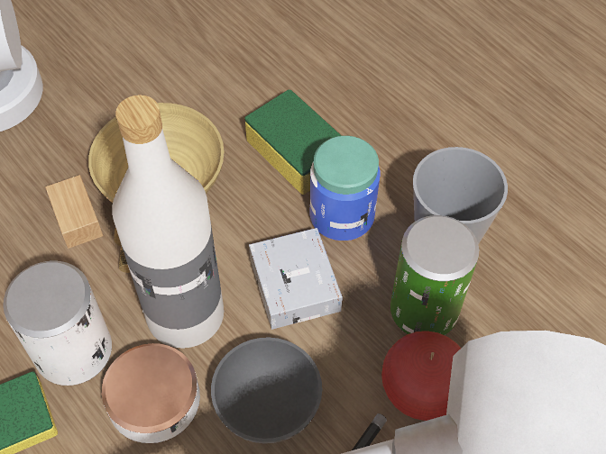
Measured from the camera, the sponge at pixel (289, 136) is 93 cm away.
The bottle at pixel (166, 232) appears at a camera distance of 68 cm.
Between the surface at (436, 50) and the can at pixel (151, 393), the greater distance from the camera belongs to the surface at (436, 50).
